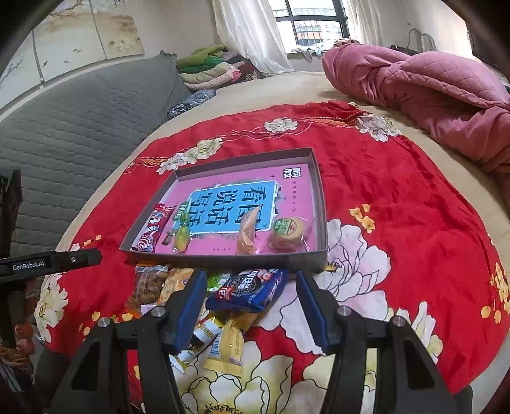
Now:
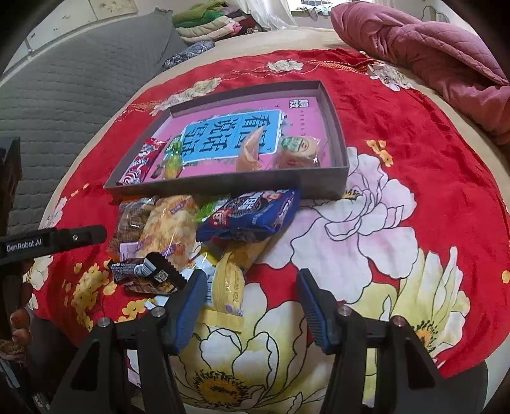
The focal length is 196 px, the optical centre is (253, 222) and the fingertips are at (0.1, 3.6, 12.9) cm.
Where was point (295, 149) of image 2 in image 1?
[284, 232]
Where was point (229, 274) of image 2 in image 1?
[232, 335]
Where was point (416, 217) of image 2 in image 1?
[389, 280]
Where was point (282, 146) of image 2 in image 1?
[274, 228]
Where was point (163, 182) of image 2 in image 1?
[175, 255]
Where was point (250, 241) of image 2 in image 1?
[247, 312]
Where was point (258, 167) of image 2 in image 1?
[254, 250]
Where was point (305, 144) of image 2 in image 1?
[293, 225]
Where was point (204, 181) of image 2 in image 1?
[210, 259]
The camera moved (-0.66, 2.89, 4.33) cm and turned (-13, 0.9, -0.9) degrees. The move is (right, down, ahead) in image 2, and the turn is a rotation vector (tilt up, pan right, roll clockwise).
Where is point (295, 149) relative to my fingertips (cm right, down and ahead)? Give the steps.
Match in image 1: (284, 232)
Lens distortion: too large to triangulate
Depth: about 16.5 cm
Right of the camera: about 3.8 cm
Down from the camera: about -6.6 cm
From the fingertips = (right, down, depth) - fingertips = (3.8, -6.6, 16.5) - (0.1, 3.6, 12.9) = (3.7, -10.2, 3.6) cm
Between the fingers? no
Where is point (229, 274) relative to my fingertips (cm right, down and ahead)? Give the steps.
Match in image 1: (232, 335)
Lens distortion: too large to triangulate
Depth: about 12.8 cm
Right of the camera = (x - centre x) * depth / focal length = (229 - 253) * 12.8 / 196 = -1.6 cm
Down from the camera = (y - centre y) * depth / focal length = (274 - 222) * 12.8 / 196 = 3.4 cm
From the fingertips = (right, down, depth) - fingertips = (-1.6, 3.4, 12.8) - (0.1, 3.6, 12.9) = (-1.7, -0.2, -0.1) cm
Between the fingers? yes
